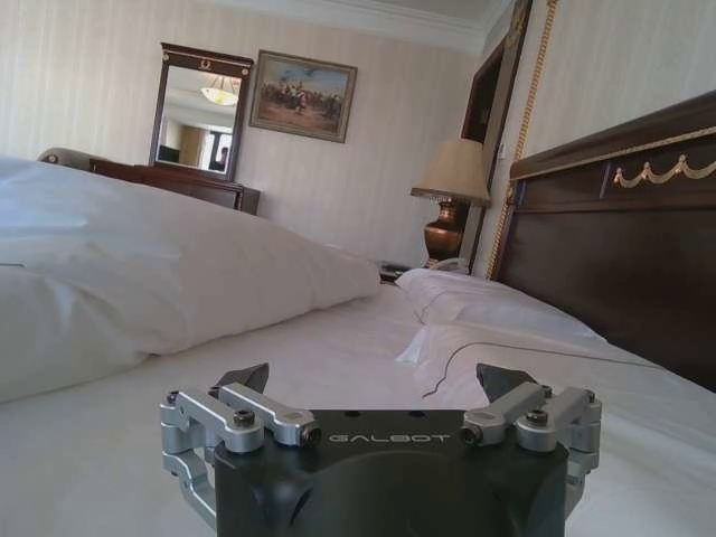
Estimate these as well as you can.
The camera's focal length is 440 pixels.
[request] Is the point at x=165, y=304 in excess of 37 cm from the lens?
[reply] yes
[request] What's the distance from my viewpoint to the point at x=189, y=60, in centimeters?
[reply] It's about 350.4 cm away.
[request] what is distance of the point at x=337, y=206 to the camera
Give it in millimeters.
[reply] The point at x=337, y=206 sits about 3702 mm away.
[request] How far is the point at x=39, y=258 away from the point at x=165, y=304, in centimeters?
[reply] Somewhere around 15.9 cm.
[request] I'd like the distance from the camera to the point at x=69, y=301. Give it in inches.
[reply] Looks like 19.7 in.
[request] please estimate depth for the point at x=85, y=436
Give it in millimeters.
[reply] 422 mm or so.
